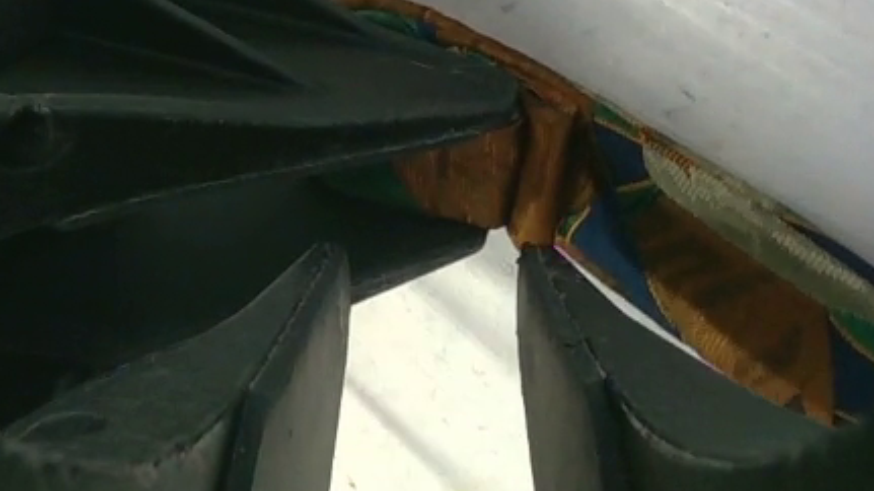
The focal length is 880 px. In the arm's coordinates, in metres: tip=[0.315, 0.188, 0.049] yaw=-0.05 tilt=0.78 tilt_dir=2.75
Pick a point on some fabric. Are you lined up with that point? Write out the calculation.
Fabric: pixel (731, 272)
Spot straight below the gripper: (533, 183)
Error right in the picture ≈ 0.039 m
Error up in the picture ≈ 0.000 m
Picture right, in the arm's axes = (cos(yaw), sin(yaw)) = (cos(-0.05), sin(-0.05)) = (0.999, -0.050)
Picture up, in the arm's axes = (-sin(yaw), cos(yaw)) = (0.050, 0.999)
Move = error right × picture right + error up × picture up = 0.039 × (0.999, -0.050) + 0.000 × (0.050, 0.999) = (0.039, -0.002) m
Target = tip + move = (0.315, 0.188) + (0.039, -0.002) = (0.354, 0.186) m
Length of the move = √(0.039² + (-0.002)²) = 0.039 m
Lined up (within 0.02 m)? 0.039 ≥ 0.02, so no
